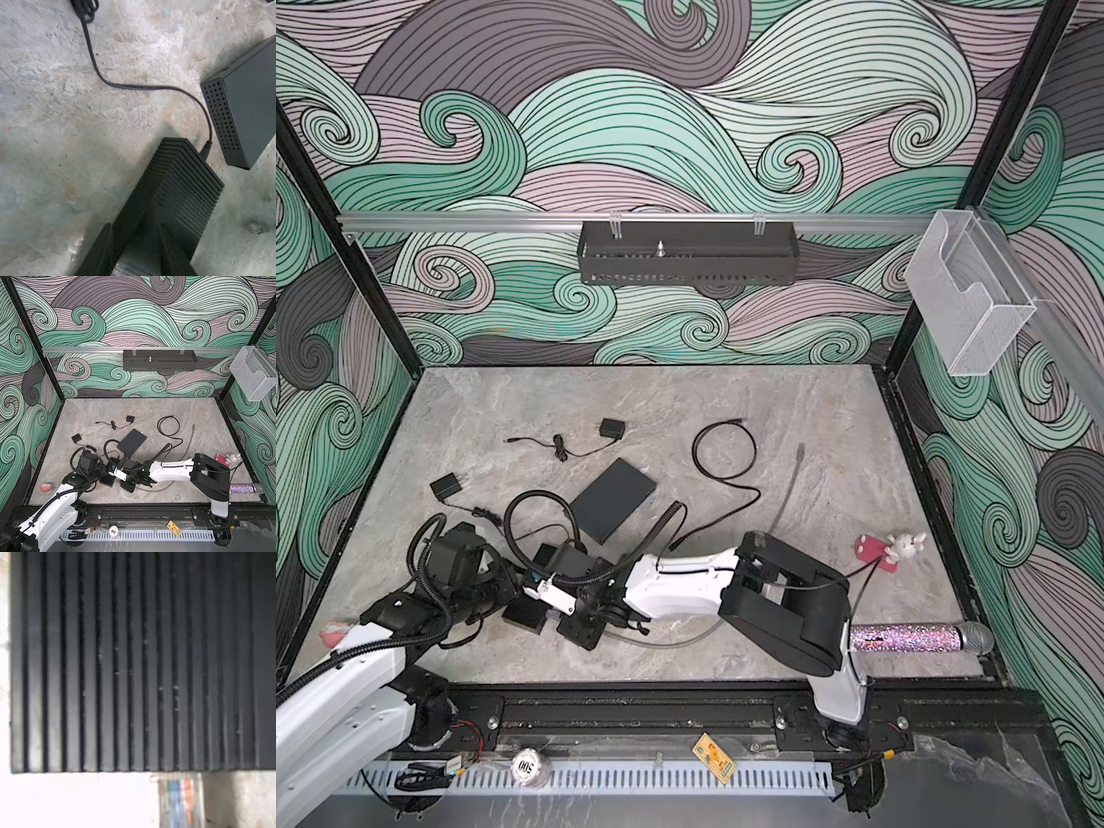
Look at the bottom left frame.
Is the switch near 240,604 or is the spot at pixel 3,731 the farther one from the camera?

the spot at pixel 3,731

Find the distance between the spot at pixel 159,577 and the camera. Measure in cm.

8.3 centimetres

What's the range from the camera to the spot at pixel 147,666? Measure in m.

0.080 metres

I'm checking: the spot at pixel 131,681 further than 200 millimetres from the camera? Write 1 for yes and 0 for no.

0

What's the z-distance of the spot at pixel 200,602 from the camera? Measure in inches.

3.1 inches

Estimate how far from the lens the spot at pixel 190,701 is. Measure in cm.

7.7 centimetres

